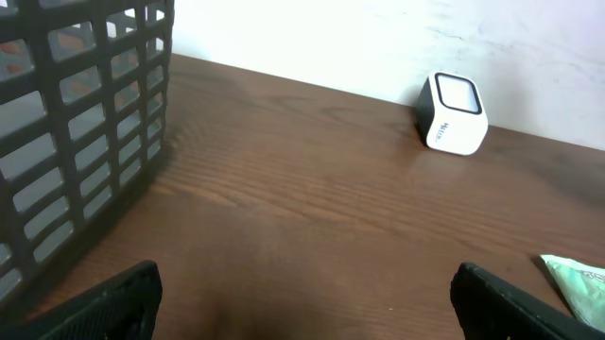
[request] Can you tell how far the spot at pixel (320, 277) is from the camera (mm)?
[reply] 265 millimeters
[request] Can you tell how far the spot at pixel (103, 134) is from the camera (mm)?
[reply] 190 millimeters
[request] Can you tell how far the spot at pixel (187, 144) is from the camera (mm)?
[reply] 368 millimeters
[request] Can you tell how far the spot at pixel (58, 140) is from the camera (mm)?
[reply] 156 millimeters
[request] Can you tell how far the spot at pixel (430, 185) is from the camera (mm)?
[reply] 408 millimeters
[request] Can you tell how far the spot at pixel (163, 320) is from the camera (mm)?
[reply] 212 millimeters
